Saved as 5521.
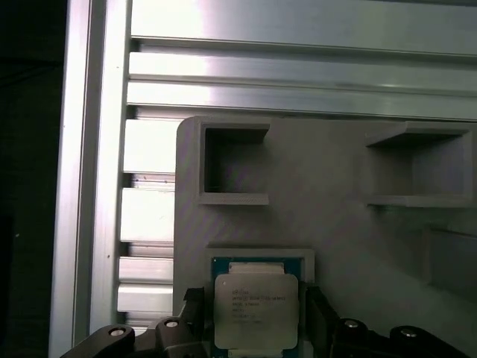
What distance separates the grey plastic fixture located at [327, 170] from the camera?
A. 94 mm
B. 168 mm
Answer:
B
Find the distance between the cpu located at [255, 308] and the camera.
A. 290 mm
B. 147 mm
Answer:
B
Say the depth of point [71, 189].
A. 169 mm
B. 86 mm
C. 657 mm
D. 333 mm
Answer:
A
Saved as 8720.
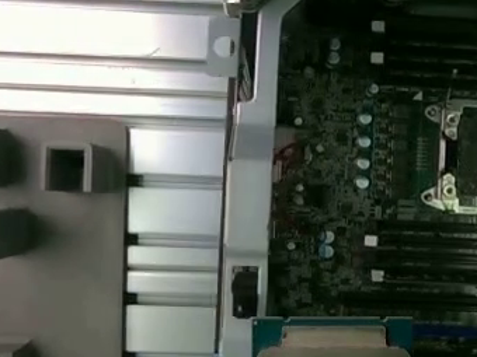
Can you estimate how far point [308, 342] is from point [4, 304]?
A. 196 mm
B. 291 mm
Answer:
B
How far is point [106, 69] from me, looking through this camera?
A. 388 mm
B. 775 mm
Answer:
A
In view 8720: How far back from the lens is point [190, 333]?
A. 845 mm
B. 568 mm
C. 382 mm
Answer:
C
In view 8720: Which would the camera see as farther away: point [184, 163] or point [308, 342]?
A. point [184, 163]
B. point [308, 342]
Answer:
A
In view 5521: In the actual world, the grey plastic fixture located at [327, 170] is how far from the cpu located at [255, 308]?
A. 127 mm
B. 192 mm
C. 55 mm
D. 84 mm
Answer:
D
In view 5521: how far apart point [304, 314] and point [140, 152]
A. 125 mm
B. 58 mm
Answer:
A
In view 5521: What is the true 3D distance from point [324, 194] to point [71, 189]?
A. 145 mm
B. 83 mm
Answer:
A
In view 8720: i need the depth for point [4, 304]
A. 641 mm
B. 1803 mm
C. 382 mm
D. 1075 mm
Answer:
C
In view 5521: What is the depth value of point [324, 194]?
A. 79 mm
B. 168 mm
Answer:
B
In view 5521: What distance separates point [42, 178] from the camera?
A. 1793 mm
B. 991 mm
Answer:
B
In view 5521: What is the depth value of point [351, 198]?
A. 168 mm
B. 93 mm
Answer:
A
